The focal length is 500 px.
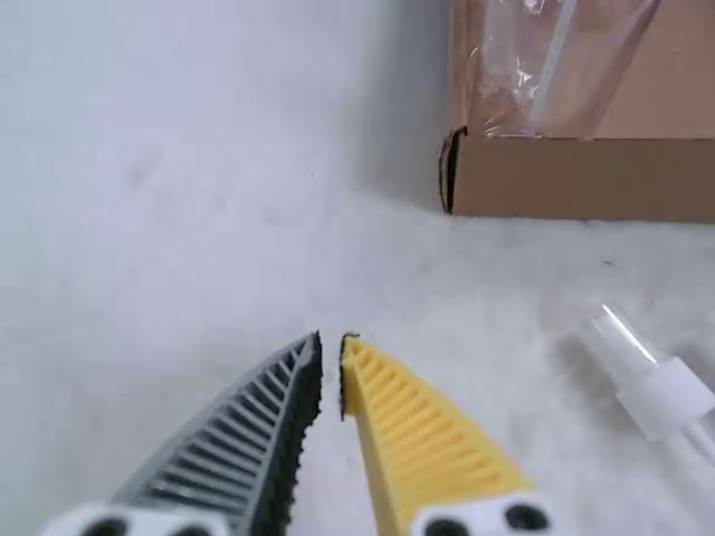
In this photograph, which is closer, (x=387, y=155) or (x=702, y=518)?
(x=702, y=518)

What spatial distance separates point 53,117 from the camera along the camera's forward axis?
0.790 feet

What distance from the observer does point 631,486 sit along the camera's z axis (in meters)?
0.152

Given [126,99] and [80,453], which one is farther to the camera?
[126,99]

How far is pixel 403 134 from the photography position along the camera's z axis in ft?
0.694

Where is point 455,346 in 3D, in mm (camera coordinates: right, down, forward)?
(33, 27, 175)

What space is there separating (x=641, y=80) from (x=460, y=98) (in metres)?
0.114

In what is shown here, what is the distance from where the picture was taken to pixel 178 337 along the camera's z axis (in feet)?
0.616

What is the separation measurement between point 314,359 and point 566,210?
0.112 metres

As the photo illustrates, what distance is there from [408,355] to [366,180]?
0.074 metres

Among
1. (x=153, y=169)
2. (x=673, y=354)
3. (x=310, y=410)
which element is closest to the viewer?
(x=310, y=410)

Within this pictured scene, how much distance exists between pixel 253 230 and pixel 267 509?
13.5cm

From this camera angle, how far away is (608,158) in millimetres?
153

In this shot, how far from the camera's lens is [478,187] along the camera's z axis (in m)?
0.173

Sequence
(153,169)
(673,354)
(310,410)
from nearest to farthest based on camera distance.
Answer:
(310,410)
(673,354)
(153,169)

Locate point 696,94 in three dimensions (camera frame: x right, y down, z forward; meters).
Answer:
(0.138, -0.071, 0.207)

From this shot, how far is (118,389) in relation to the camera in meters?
0.183

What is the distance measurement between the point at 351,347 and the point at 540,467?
76 millimetres

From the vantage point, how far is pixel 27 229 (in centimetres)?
21.6

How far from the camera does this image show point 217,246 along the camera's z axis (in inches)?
7.92

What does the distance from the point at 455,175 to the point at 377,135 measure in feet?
0.188

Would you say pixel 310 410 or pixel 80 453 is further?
pixel 80 453

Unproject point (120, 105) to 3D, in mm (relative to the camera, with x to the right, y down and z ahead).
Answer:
(-113, -77, 238)
